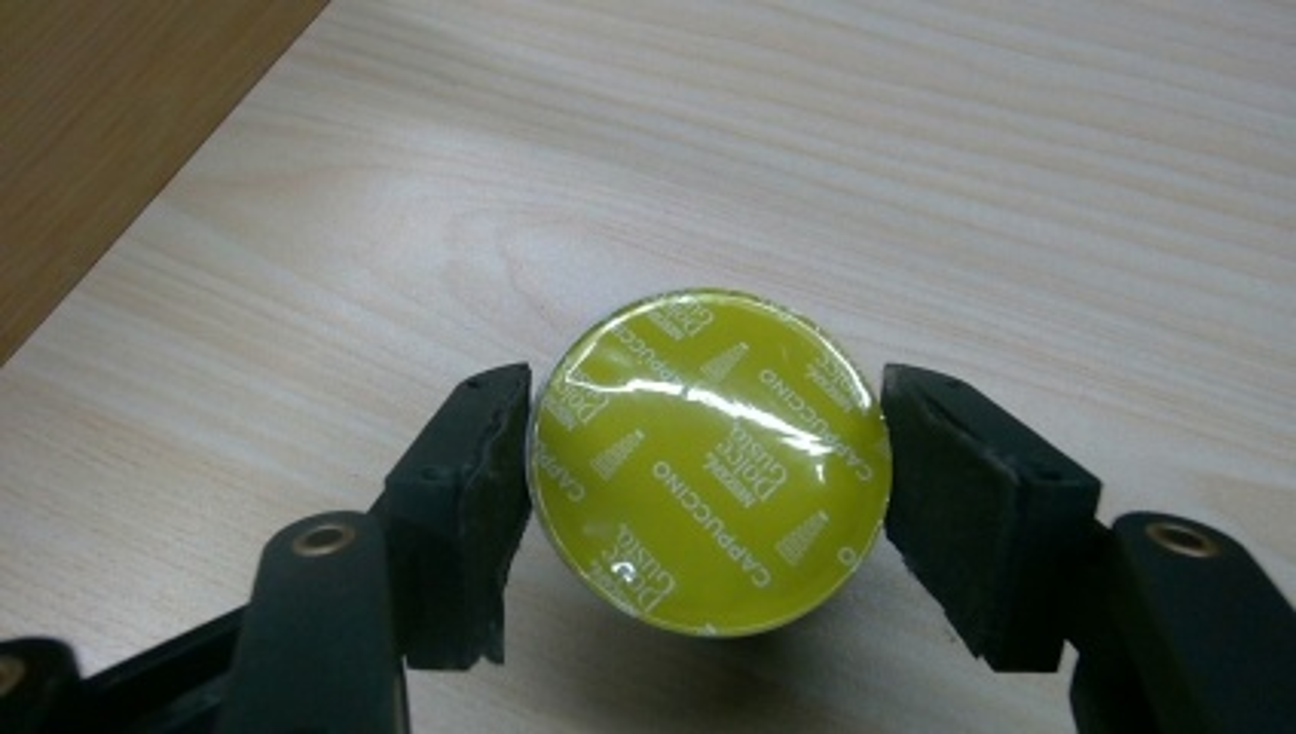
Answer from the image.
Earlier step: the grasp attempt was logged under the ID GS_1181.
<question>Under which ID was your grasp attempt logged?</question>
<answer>GS_1181</answer>
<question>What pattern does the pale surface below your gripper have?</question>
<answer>It has a light wood-grain pattern of fine streaks.</answer>
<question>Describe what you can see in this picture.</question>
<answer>Two black gripper jaws are on either side of a round, shiny yellow-green Dolce Gusto cappuccino capsule above a pale wood-grain surface, with a browner wooden area in the top left corner.</answer>
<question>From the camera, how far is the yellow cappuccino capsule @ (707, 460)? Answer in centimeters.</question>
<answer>It's 8.0 centimeters away.</answer>
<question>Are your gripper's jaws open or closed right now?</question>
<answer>Partly open, around an object.</answer>
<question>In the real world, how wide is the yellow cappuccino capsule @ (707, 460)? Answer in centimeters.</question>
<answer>Something like 4.4 centimeters.</answer>
